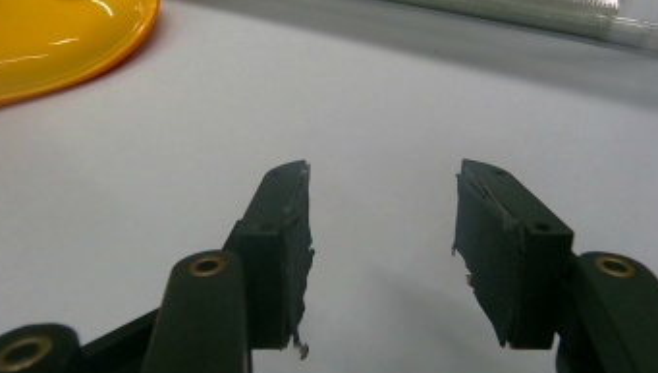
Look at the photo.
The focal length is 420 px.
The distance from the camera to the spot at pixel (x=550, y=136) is 16.5 cm.
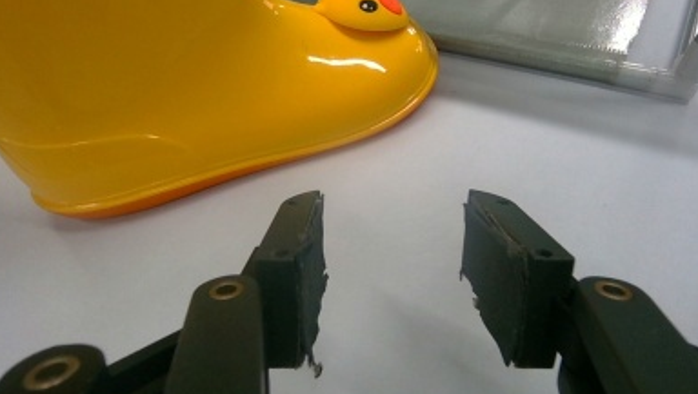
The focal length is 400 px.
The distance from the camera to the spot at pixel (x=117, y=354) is 14.1 cm.
